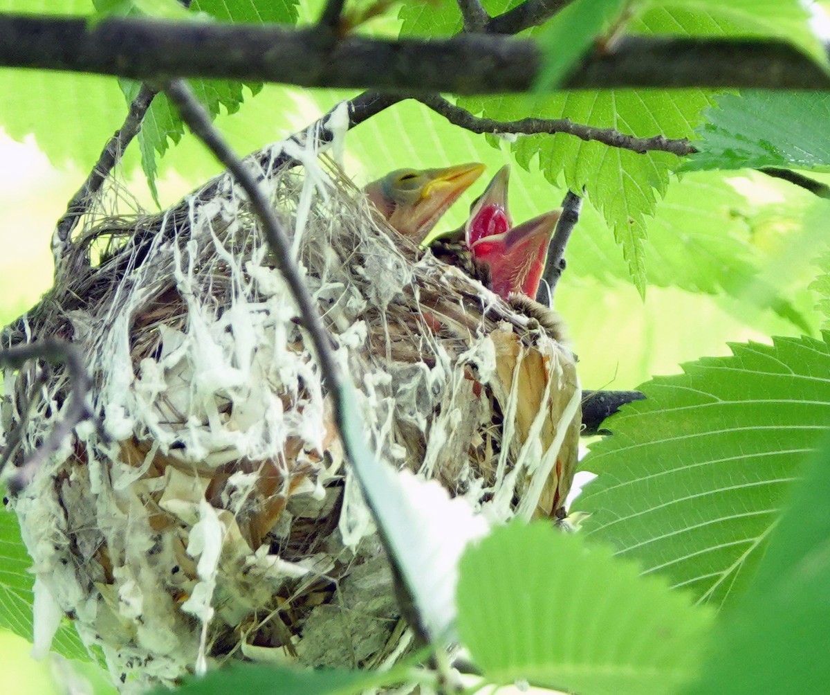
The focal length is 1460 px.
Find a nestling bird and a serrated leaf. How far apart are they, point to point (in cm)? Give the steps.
Nestling bird: at (503, 250), depth ≈ 22.1 cm
Serrated leaf: at (601, 162), depth ≈ 20.6 cm
Difference in the image plane ≈ 1.7 cm
Depth difference = 22.1 - 20.6 = 1.5 cm
Total distance = √(difference in the image plane² + depth difference²) = √(1.7² + 1.5²) = 2.3 cm
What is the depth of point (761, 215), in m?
0.261
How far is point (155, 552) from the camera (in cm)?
16.2
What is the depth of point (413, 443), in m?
0.171
